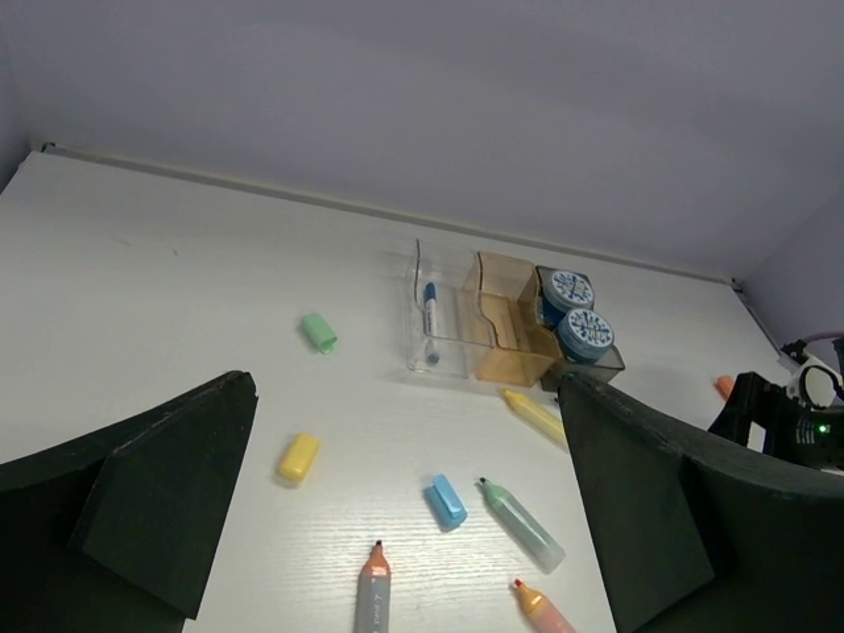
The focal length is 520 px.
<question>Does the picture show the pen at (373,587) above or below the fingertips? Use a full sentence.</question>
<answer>The pen at (373,587) appears below the fingertips in the picture.</answer>
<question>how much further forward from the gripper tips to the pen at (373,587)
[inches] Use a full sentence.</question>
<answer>The approach-axis offset between the TCP and the pen at (373,587) is 0.4 in.</answer>
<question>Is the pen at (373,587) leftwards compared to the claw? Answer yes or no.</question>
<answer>Yes.</answer>
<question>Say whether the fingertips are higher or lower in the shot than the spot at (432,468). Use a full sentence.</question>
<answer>In the shot, the fingertips appear higher than the spot at (432,468).</answer>
